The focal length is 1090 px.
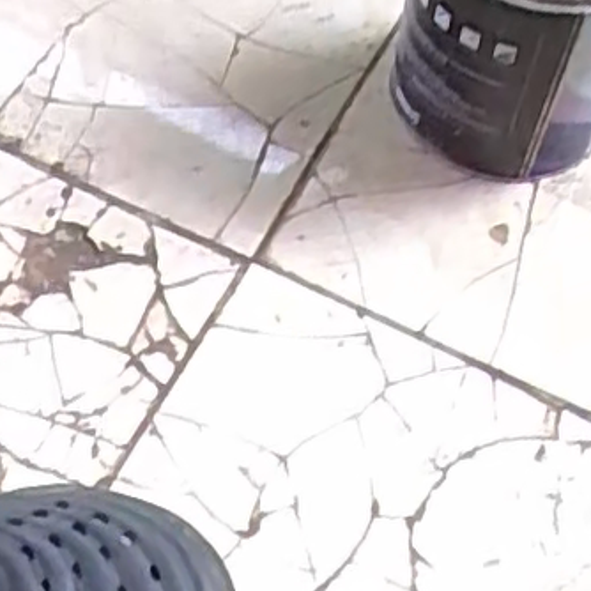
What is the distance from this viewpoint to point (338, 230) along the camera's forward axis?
0.68 metres

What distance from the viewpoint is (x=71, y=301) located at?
2.142 feet

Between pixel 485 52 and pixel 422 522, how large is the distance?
10.17 inches

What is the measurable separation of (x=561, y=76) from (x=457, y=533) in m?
0.26

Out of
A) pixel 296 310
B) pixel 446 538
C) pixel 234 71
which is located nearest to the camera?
pixel 446 538

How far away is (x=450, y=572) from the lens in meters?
0.58

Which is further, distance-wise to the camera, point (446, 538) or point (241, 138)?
point (241, 138)

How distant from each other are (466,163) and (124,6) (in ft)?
0.85

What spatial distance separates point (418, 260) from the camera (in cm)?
66.7

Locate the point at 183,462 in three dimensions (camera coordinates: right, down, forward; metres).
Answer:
(-0.063, 0.093, 0.608)

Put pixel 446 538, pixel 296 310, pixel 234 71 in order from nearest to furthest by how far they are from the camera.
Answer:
pixel 446 538
pixel 296 310
pixel 234 71

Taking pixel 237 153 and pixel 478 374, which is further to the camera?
pixel 237 153

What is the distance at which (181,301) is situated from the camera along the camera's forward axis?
65.6 cm

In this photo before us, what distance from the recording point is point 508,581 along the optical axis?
0.58 m

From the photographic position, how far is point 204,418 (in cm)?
61.9

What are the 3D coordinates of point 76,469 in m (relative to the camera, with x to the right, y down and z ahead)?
(-0.121, 0.097, 0.603)

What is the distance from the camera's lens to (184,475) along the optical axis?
1.979ft

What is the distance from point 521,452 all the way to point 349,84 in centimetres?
27.2

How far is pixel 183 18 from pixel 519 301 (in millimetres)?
300

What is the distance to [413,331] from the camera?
649 millimetres

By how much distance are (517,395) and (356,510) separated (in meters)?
0.12

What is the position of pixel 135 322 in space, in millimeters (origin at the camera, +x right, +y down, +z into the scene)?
(-95, 16, 645)

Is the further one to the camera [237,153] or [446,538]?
[237,153]
